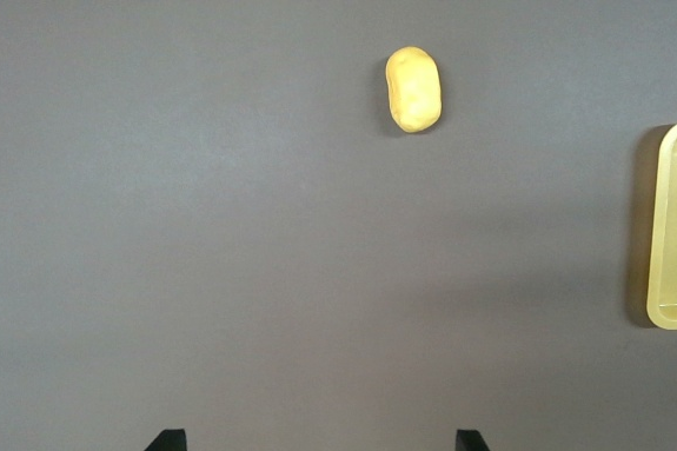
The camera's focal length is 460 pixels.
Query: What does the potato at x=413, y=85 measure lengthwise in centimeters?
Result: 9.1
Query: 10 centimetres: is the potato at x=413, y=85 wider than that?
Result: No
